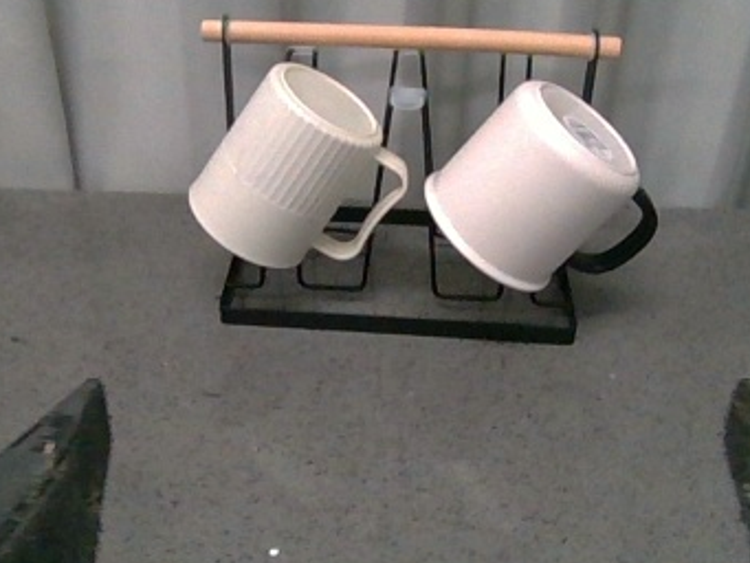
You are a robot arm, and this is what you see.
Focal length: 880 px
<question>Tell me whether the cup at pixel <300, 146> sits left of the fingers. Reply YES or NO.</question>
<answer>YES.</answer>
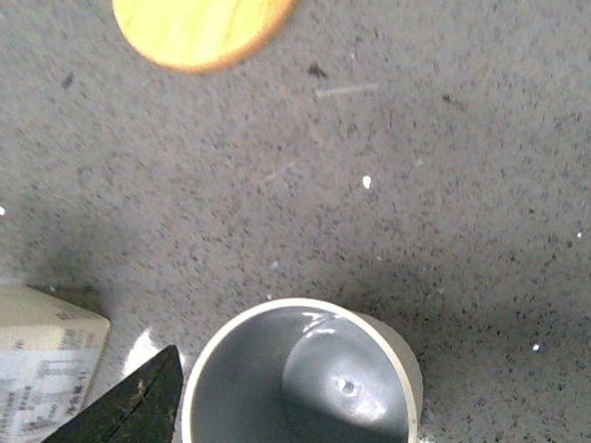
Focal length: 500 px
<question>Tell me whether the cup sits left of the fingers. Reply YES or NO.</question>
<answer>YES.</answer>
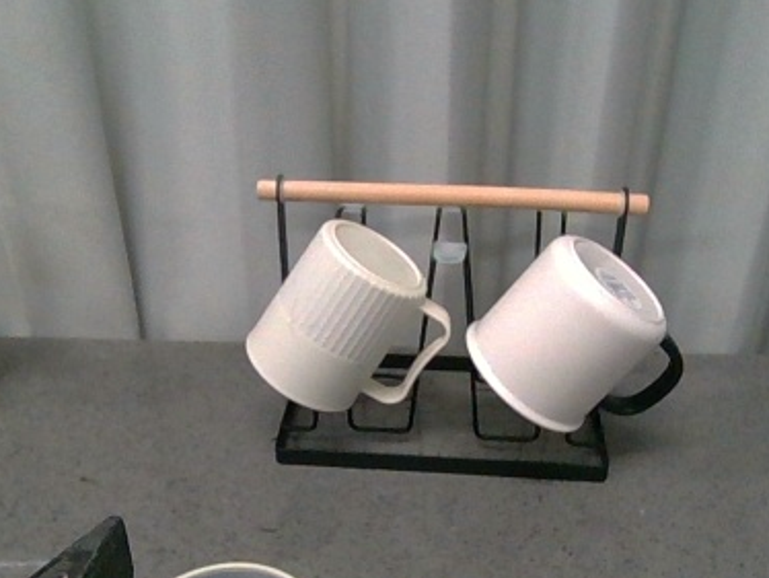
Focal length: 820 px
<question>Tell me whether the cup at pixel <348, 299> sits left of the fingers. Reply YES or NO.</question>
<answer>YES.</answer>
